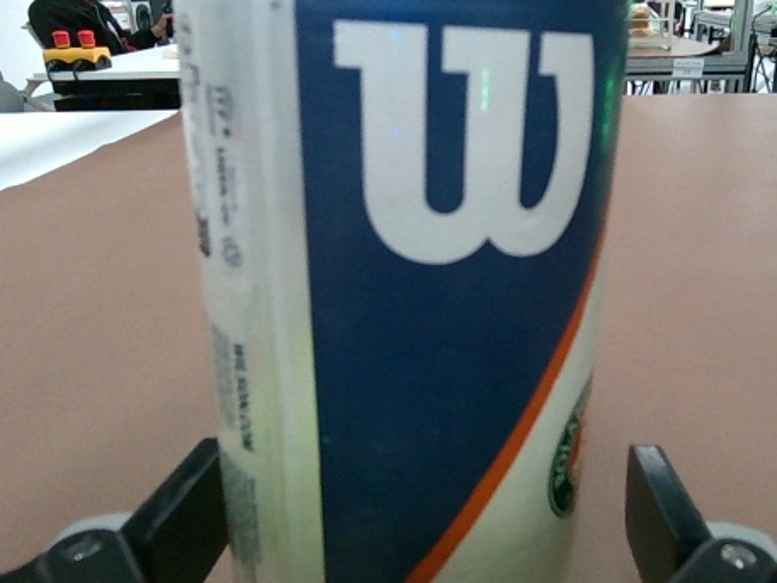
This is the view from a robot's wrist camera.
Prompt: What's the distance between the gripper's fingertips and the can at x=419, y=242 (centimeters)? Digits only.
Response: 9.4

